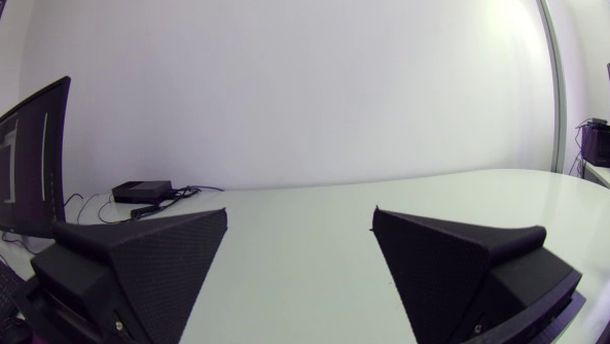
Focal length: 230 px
1. Farther one, the spot at pixel (236, 335) or the spot at pixel (189, 278)?
That would be the spot at pixel (236, 335).
2. Compare the depth of the spot at pixel (208, 172) and the spot at pixel (193, 263). Which is farther?
My answer is the spot at pixel (208, 172).
3. How far off is the spot at pixel (208, 172) from the spot at pixel (220, 174)?
It comes to 49 millimetres.
4. Guess how far the spot at pixel (220, 174) is from the lens.
806 millimetres.
